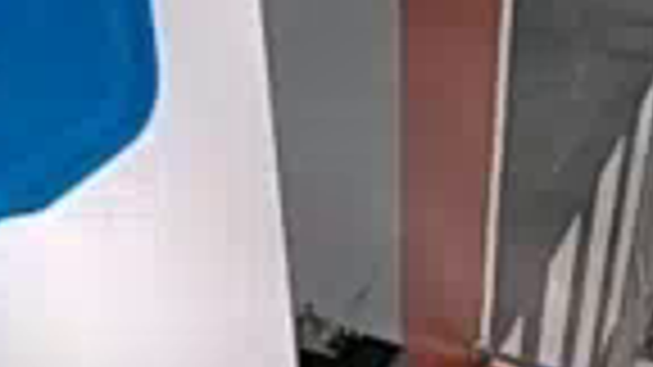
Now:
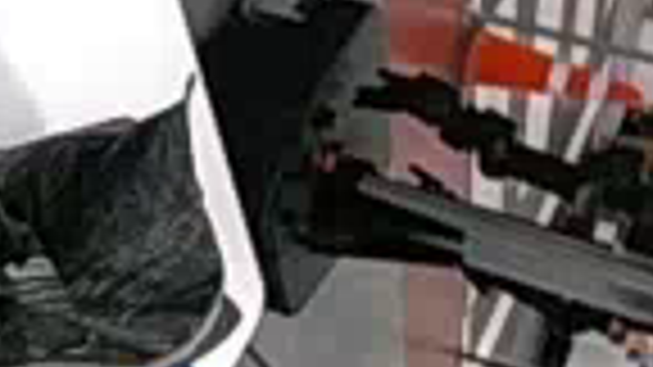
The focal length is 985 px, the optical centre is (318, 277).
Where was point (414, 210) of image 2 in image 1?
out of view
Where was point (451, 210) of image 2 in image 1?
out of view
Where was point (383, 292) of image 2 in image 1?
out of view
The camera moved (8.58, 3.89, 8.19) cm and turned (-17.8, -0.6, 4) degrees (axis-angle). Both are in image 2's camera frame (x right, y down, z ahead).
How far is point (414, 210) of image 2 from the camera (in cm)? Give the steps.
Same point in image 1: out of view, so can't triangulate
Depth ≈ 213.4 cm
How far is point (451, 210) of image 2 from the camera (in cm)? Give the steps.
Same point in image 1: out of view, so can't triangulate
Depth ≈ 211.5 cm
